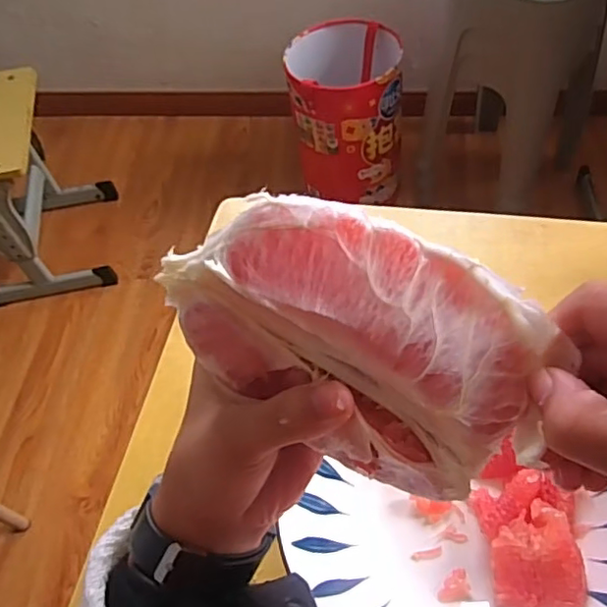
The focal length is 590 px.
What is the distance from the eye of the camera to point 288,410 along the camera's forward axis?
19.9 centimetres

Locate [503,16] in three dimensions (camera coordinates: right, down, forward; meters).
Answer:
(0.371, -0.514, 1.071)

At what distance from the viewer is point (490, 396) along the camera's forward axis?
183 mm

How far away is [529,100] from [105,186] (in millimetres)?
1116

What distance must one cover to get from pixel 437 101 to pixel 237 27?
639mm

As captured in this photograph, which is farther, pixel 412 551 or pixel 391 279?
pixel 412 551

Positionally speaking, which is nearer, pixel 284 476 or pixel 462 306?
pixel 462 306

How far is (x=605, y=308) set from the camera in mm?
165

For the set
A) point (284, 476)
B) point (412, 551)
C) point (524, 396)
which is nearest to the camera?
point (524, 396)

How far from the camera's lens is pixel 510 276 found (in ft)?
1.496

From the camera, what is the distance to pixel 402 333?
0.611ft

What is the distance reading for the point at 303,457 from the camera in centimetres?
24.6

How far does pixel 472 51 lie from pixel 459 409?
1.151 meters

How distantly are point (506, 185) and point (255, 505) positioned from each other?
1.231 meters

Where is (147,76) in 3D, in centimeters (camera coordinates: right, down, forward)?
(-39.9, -60.3, 171.8)

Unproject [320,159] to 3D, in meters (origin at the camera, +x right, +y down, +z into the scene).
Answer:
(0.054, -0.326, 1.403)

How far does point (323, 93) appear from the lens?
50.04 inches

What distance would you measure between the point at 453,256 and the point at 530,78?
1.081m

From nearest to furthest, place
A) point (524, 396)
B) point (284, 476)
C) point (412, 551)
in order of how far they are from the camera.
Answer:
point (524, 396), point (284, 476), point (412, 551)

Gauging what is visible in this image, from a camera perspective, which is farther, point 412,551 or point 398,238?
point 412,551

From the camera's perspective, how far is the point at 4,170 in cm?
124.1

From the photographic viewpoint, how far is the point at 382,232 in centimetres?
19.2

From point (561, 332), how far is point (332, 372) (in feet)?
0.254
